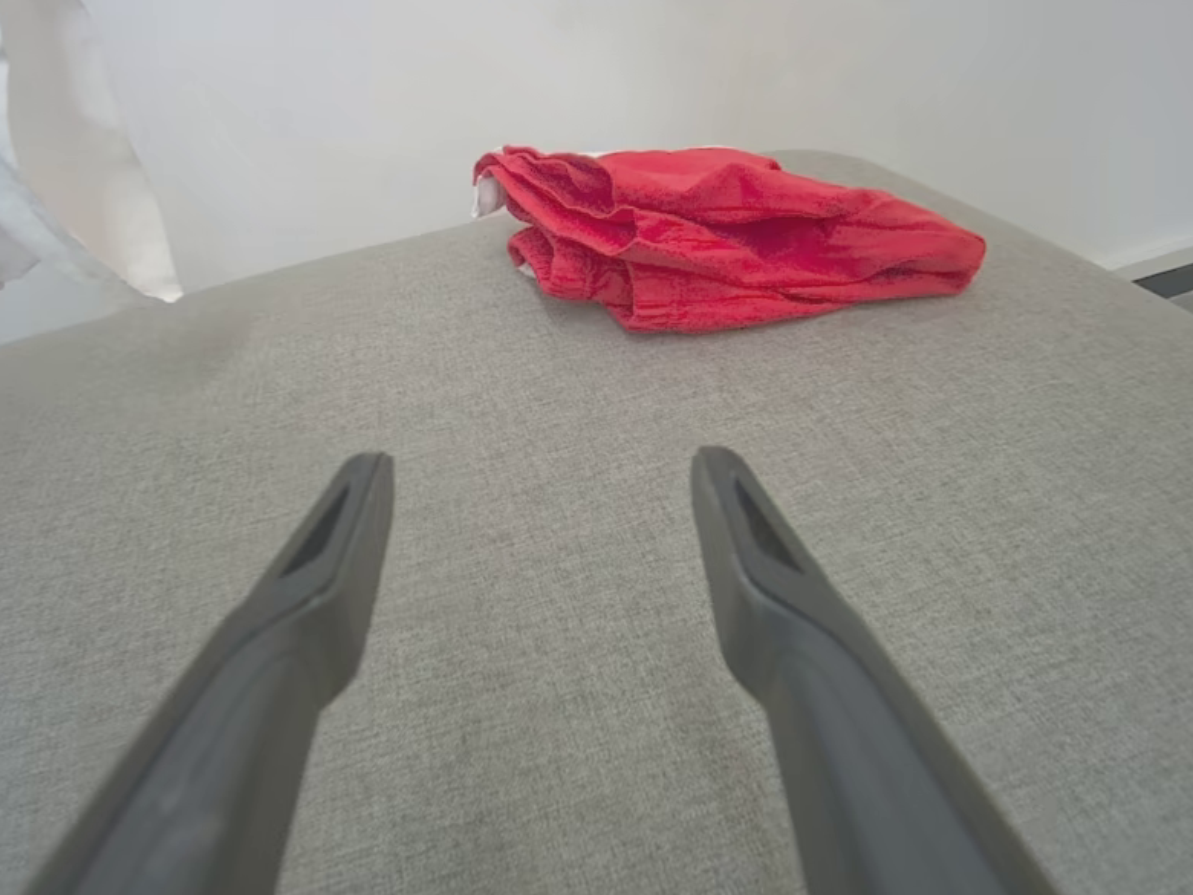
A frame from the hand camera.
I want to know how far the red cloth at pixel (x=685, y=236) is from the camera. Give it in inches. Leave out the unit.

10.8

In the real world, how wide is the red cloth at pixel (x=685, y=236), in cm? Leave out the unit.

6.6

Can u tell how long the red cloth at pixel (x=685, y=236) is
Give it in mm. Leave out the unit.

193

